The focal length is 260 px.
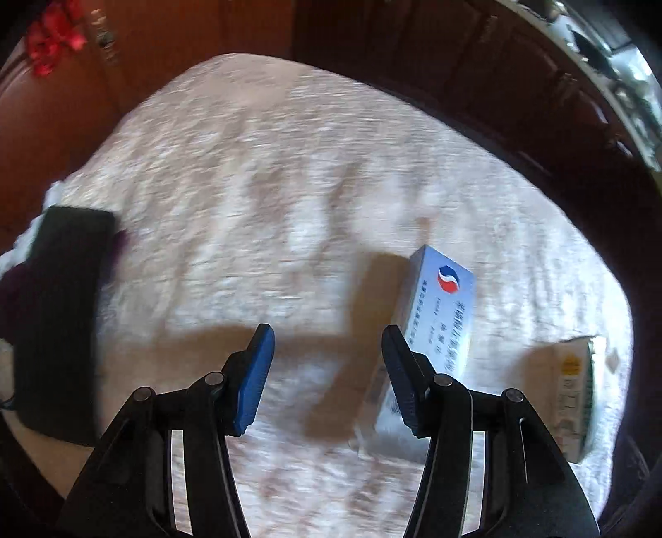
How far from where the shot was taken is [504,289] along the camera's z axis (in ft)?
0.604

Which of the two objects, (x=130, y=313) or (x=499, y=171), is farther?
(x=499, y=171)

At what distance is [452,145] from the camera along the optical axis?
0.240 meters

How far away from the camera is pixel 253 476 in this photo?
0.357 ft

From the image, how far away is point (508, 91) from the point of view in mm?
707

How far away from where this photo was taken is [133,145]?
180 millimetres

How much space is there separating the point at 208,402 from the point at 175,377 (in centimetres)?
8.6

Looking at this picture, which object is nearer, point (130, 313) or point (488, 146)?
point (130, 313)

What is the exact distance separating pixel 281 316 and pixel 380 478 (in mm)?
123

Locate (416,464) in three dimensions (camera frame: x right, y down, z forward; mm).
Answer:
(58, 127, 125)

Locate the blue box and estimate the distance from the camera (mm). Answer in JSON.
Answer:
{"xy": [439, 315], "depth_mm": 132}

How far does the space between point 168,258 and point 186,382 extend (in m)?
0.083

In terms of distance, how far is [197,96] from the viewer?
0.699 feet

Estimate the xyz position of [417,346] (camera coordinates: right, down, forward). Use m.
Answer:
(0.046, 0.039, 0.123)

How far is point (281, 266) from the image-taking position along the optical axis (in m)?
0.162

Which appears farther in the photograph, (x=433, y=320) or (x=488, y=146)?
(x=488, y=146)

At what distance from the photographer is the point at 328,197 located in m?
0.188

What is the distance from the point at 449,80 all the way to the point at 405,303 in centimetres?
120.4
